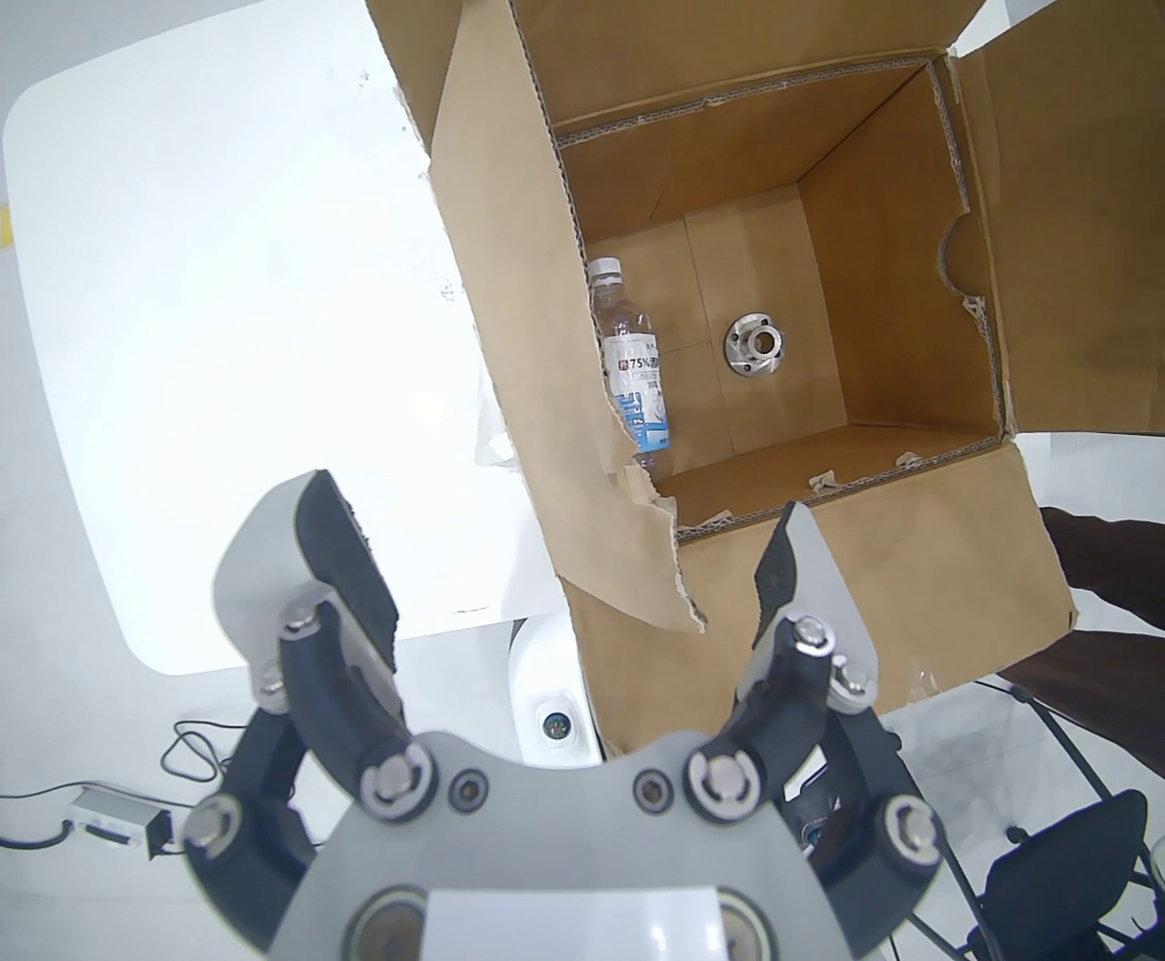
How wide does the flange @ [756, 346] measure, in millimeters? About 52mm.
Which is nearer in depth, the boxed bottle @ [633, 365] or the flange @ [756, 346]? The boxed bottle.
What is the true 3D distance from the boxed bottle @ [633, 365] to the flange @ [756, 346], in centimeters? About 13.6cm.
